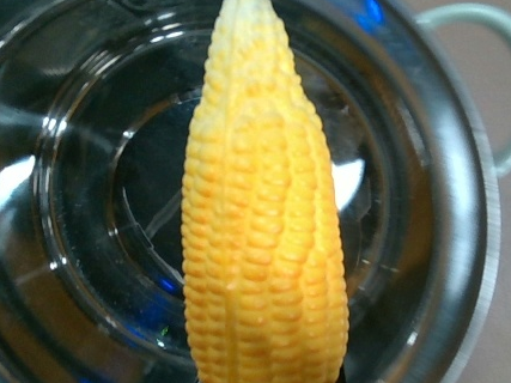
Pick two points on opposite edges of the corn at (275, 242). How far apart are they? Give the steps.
Physical span: about 4.3 cm
Edge pixels: (183, 247), (340, 239)
Span in pixels = sqrt((340 - 183)^2 + (247 - 239)^2) = 157 px
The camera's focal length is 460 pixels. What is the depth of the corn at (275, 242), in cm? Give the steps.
Depth = focal length * physical span / span in pixels = 460 * 4.3 / 157 = 12.6 cm
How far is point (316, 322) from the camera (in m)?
0.122
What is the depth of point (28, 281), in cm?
24.9
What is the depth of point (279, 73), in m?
0.120
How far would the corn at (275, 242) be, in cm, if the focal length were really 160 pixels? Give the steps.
Depth = focal length * physical span / span in pixels = 160 * 4.3 / 157 = 4.4 cm
